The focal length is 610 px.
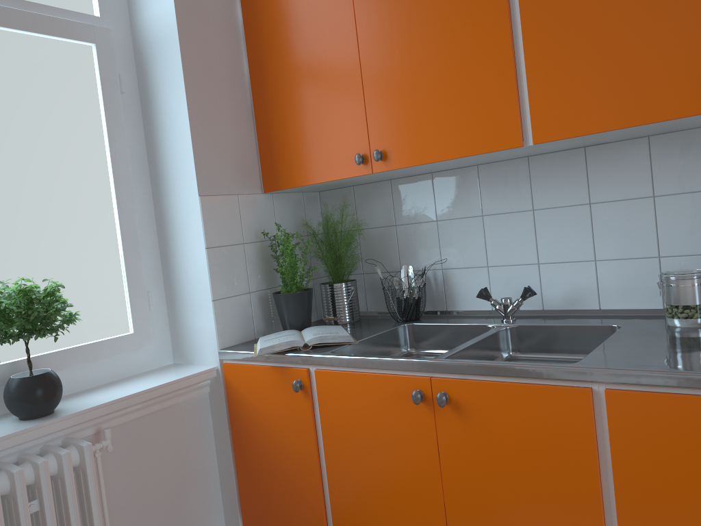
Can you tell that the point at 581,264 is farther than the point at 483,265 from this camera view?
No

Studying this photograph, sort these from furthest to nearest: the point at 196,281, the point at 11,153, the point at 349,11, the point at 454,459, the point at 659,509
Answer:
the point at 196,281 > the point at 349,11 > the point at 11,153 > the point at 454,459 > the point at 659,509

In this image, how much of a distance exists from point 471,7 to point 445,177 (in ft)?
2.18

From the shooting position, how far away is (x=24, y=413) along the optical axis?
5.60ft

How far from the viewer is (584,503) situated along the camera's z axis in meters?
1.41

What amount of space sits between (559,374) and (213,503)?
1.39 m

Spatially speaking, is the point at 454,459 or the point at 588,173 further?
the point at 588,173

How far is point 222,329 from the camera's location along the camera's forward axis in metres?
2.18

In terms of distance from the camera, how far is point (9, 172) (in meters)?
1.88

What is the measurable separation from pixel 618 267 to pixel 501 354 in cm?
46

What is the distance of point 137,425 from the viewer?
198 cm

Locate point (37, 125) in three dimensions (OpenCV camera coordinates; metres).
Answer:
(-0.95, -0.42, 1.96)

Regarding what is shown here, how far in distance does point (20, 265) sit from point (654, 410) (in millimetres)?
1788

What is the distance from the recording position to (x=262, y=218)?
237 cm

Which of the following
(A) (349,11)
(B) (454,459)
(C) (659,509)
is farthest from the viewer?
(A) (349,11)

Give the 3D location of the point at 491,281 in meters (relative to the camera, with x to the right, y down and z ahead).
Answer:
(0.58, 0.09, 2.21)

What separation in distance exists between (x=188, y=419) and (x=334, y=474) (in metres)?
0.58

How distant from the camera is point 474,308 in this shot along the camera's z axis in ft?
7.42

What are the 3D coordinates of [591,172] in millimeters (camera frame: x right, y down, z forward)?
(835, -269, 1958)

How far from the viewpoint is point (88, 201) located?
2079mm

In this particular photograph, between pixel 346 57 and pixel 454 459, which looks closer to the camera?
pixel 454 459

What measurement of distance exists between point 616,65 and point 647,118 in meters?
0.16

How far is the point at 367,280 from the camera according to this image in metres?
2.55
